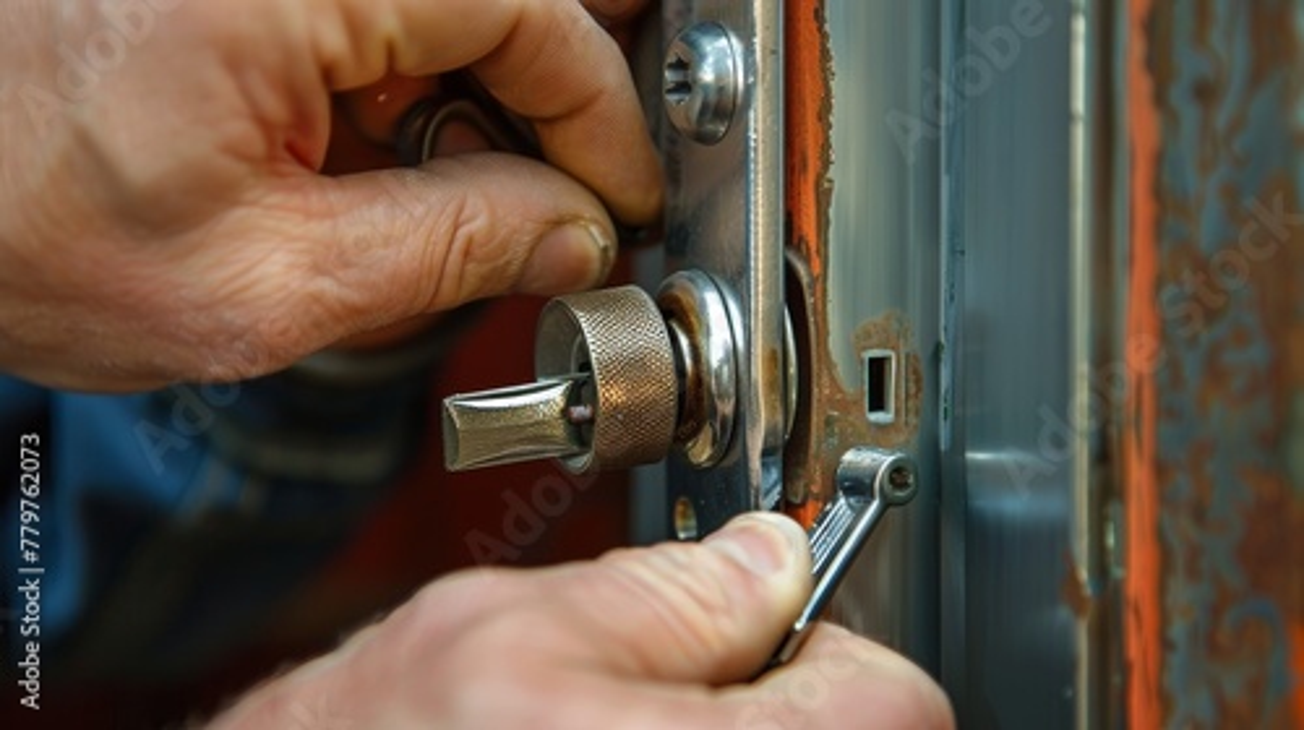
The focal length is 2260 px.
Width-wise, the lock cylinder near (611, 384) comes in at 3.1 cm.
